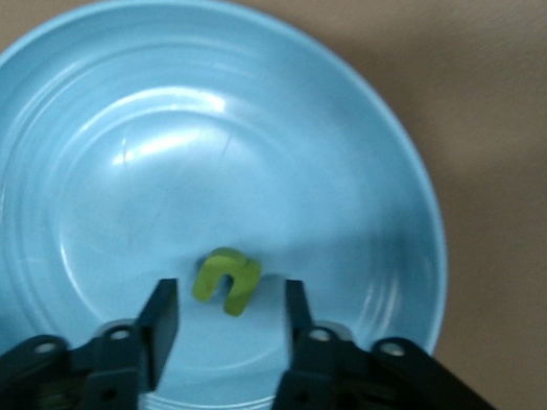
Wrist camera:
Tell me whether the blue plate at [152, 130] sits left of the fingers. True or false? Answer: true
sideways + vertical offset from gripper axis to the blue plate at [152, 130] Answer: left 3.1 centimeters / up 7.5 centimeters
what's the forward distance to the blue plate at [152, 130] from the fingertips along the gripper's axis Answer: 0.6 centimeters
